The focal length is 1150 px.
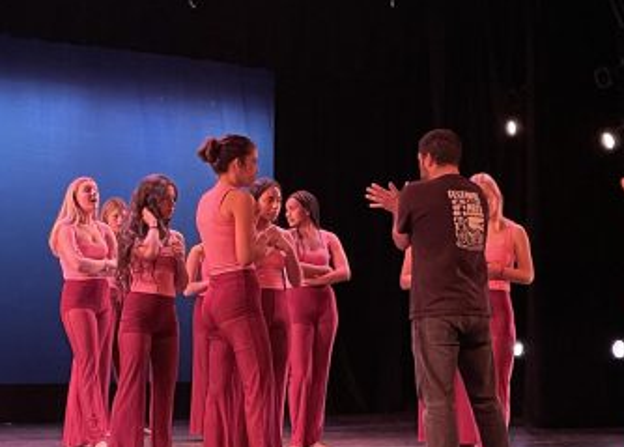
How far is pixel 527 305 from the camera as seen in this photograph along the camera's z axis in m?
9.76

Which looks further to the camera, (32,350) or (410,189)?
(32,350)

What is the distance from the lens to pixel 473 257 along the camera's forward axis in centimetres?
499

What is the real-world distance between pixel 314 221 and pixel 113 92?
3229 millimetres

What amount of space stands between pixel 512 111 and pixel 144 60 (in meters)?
3.38

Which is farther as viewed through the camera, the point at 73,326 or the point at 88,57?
the point at 88,57

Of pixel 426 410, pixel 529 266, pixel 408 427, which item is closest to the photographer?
pixel 426 410

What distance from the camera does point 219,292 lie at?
4.83m

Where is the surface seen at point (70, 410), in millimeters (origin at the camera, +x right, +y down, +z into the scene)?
(-1529, 1181, 7258)

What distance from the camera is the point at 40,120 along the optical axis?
9625 mm

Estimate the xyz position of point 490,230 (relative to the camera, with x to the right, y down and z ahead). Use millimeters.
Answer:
(1004, 42, 6538)

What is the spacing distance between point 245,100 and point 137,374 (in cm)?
513

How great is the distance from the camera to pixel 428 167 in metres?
5.10

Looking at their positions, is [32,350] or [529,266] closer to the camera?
[529,266]

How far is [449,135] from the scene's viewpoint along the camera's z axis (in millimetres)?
5099

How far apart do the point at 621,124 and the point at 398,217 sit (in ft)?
17.8

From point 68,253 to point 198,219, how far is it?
94.9 inches

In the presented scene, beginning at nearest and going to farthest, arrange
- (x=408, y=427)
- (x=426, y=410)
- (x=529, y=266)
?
(x=426, y=410) → (x=529, y=266) → (x=408, y=427)

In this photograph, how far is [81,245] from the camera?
7.33 m

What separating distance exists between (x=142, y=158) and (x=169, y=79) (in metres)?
0.76

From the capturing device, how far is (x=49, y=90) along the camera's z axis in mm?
9688

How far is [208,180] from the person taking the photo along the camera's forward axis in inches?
408

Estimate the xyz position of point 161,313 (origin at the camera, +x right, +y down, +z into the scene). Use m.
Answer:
(-0.76, 0.45, 5.81)
